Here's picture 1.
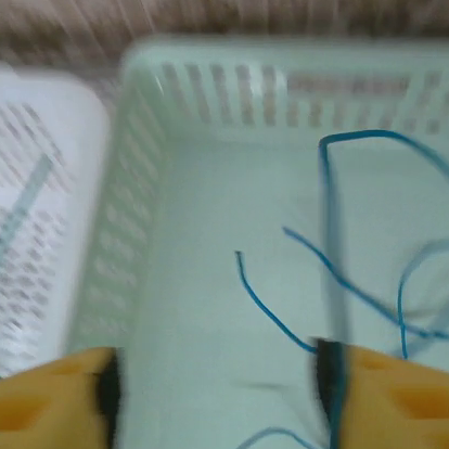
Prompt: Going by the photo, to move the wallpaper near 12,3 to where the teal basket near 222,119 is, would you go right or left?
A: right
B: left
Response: A: right

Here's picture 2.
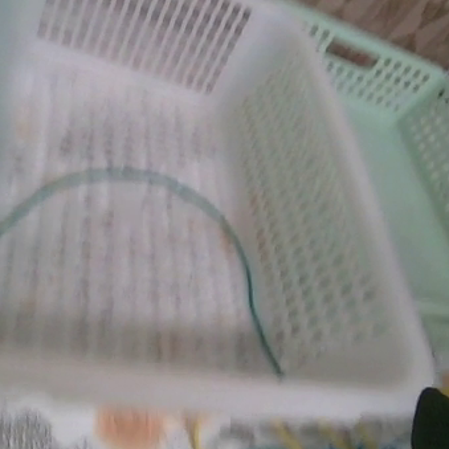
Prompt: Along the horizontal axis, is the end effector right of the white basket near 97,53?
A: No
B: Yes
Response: B: Yes

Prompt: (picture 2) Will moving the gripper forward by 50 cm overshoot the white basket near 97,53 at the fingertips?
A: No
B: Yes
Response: B: Yes

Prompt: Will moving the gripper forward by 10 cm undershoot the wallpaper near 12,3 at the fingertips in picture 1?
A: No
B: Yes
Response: B: Yes

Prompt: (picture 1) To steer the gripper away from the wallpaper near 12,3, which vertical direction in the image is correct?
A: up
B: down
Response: B: down

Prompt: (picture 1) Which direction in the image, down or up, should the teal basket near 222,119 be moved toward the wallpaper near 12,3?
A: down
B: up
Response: B: up

